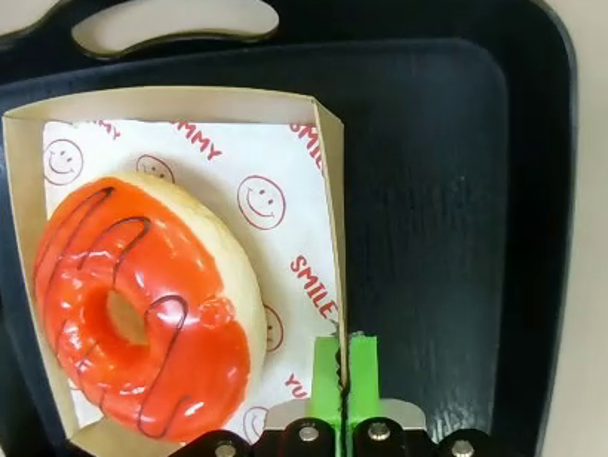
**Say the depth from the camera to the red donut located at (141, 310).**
16.7 cm

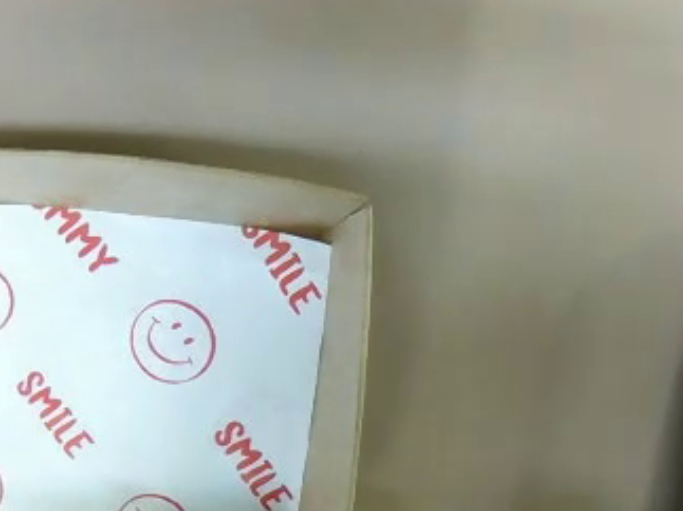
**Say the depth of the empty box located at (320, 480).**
15.6 cm

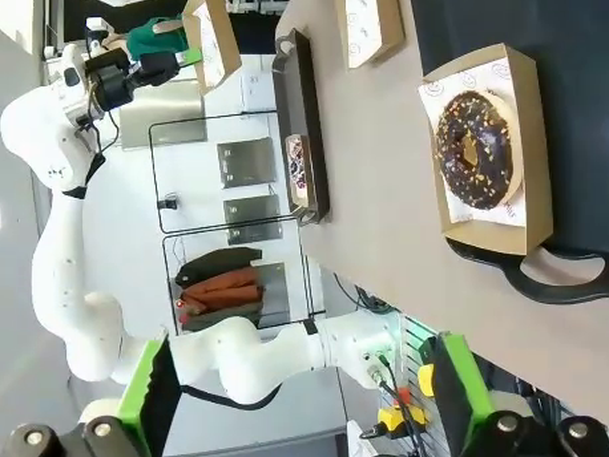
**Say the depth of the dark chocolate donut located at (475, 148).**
34.9 cm

